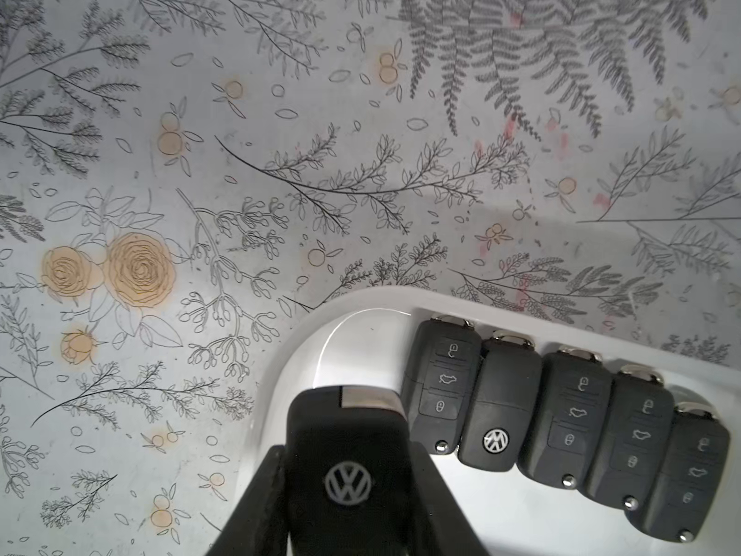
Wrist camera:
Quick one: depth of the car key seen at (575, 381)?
157 mm
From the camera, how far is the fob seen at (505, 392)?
156 mm
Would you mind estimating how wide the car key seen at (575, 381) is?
34 mm
